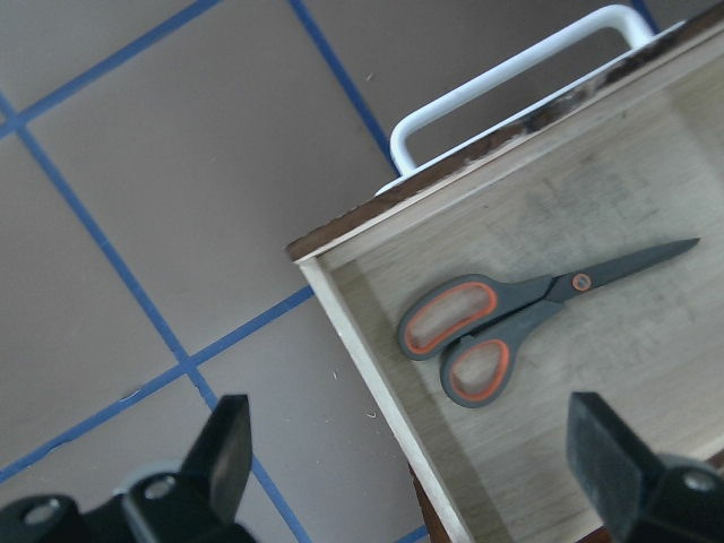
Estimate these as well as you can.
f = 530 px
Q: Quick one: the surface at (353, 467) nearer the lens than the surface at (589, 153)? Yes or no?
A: No
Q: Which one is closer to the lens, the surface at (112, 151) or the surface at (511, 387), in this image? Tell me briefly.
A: The surface at (511, 387).
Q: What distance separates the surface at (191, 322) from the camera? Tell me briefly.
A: 43.9 cm, roughly.
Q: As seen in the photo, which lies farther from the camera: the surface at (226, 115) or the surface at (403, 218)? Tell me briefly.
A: The surface at (226, 115) sits farther back.
